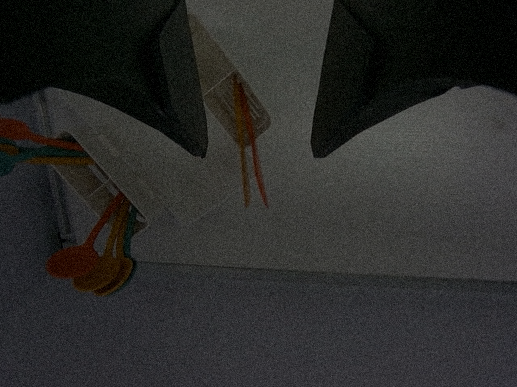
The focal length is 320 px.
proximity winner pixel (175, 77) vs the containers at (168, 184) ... pixel (175, 77)
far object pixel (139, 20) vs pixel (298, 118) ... pixel (298, 118)
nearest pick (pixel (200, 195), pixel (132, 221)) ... pixel (132, 221)
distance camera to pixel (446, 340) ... 46 cm
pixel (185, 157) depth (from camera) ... 45 cm
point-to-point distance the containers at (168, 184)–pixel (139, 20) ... 35 cm
